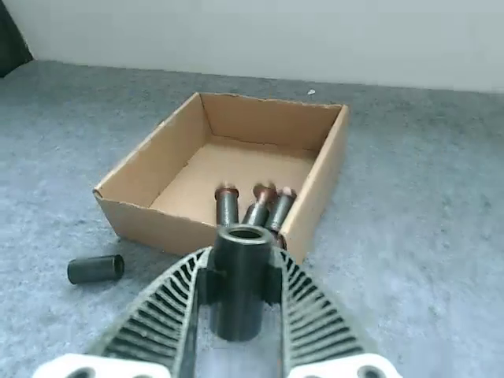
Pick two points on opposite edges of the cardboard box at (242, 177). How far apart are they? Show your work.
Physical span ≈ 17.1 cm
Edge pixels: (117, 166), (332, 186)
Span in the image = √((332 - 117)² + (186 - 166)²) = 216 px
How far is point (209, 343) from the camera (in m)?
0.214
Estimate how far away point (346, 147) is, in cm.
32.6
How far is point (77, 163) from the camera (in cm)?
38.7
